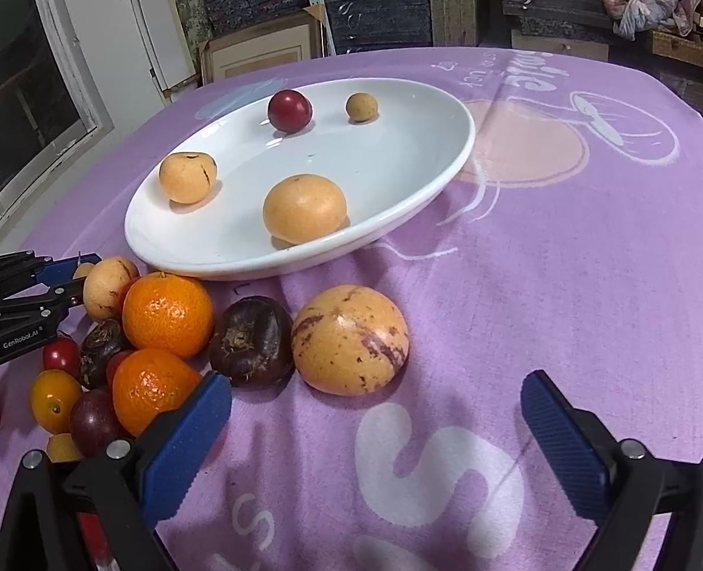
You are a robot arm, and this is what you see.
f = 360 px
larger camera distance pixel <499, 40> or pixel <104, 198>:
pixel <499, 40>
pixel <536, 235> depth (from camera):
176 millimeters
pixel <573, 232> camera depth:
170 millimeters
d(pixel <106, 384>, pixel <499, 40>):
1437 millimeters
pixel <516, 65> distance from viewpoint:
379 millimeters
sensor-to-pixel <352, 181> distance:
227 millimeters
